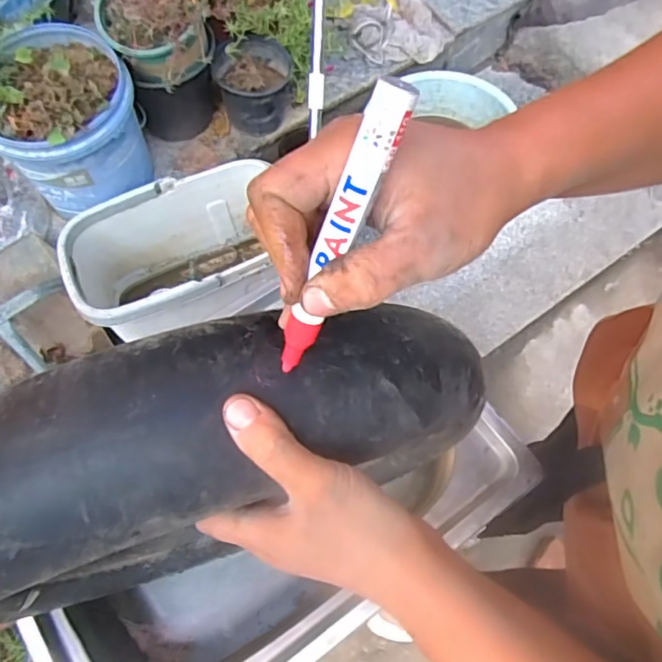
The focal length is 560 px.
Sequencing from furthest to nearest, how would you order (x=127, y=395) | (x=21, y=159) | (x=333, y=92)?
(x=333, y=92) → (x=21, y=159) → (x=127, y=395)

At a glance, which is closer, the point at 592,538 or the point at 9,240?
the point at 592,538

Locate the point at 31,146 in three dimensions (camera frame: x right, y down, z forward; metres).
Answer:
(-0.464, -0.286, 0.865)

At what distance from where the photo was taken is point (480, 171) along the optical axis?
0.743ft

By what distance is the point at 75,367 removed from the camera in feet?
0.870

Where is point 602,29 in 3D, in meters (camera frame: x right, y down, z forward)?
(0.697, -0.774, 1.434)

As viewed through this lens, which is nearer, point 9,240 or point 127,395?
point 127,395

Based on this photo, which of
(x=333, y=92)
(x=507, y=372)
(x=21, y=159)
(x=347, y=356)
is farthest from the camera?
(x=507, y=372)

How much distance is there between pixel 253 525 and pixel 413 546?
0.084 metres

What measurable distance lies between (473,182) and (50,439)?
8.27 inches

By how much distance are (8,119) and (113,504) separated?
0.862 meters

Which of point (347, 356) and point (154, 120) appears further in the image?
point (154, 120)

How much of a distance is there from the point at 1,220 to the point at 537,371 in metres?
1.233

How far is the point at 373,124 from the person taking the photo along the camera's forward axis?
18.9 cm

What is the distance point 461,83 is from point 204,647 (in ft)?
4.107

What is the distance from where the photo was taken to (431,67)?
1.332 meters

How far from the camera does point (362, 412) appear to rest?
0.290 meters

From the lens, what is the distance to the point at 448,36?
1310 millimetres

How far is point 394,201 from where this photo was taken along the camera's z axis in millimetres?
219

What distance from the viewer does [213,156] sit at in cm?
116.6

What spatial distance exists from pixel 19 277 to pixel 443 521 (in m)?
0.888

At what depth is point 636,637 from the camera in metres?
0.345

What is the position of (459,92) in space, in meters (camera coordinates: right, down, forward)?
(0.307, -0.570, 1.339)
